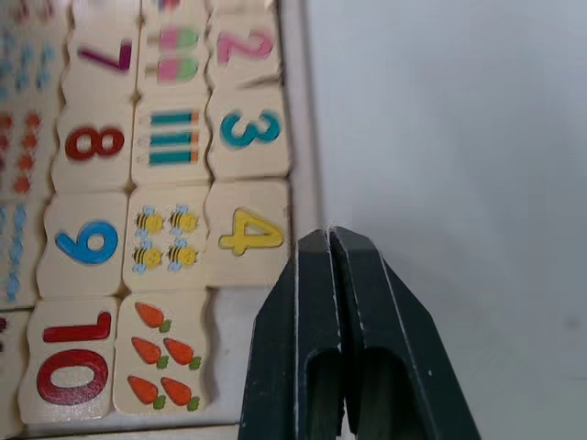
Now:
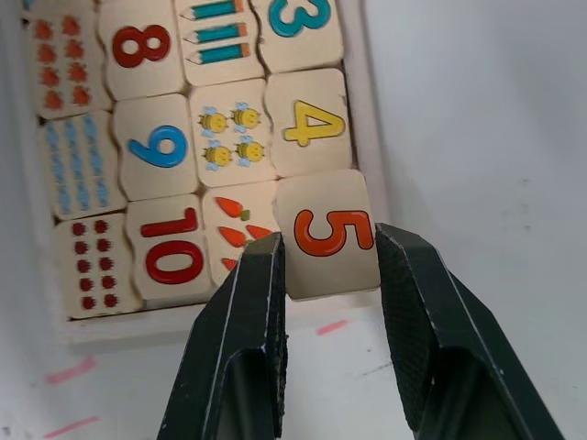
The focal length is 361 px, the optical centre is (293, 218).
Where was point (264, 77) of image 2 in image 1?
[209, 183]
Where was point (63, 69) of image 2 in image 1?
[12, 157]
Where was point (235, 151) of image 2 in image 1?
[166, 254]
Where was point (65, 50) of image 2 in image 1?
[20, 140]
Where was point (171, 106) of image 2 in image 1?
[110, 203]
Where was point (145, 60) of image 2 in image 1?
[95, 157]
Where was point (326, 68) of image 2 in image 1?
[271, 179]
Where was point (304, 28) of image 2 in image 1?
[252, 142]
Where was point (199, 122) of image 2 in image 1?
[135, 221]
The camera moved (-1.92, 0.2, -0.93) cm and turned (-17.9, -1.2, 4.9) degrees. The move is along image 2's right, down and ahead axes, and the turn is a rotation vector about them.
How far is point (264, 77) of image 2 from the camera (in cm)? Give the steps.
Same point in image 1: (209, 183)
Lens distortion: small
With the camera's turn undone = (209, 183) rotated by (17.9, 1.2, -4.9) degrees = (203, 70)
Shift in x = 203 - 264 = -61 px
Pixels from centre = 203 - 293 = -90 px
Depth = (focal length * move right - pixels from centre * move ahead) / shift = (361 * (-1.92) - (-90) * (-0.93)) / (-61) = (-693.12 - 83.7) / (-61) = -776.82 / (-61) = 12.7 cm
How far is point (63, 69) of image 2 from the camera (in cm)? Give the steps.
Same point in image 1: (12, 157)
Lens distortion: small
With the camera's turn undone = (12, 157) rotated by (17.9, 1.2, -4.9) degrees = (-12, 60)
Shift in x = -12 - 63 = -75 px
Pixels from centre = -12 - 293 = -305 px
Depth = (focal length * move right - pixels from centre * move ahead) / shift = (361 * (-1.92) - (-305) * (-0.93)) / (-75) = (-693.12 - 283.65) / (-75) = -976.77 / (-75) = 13.0 cm
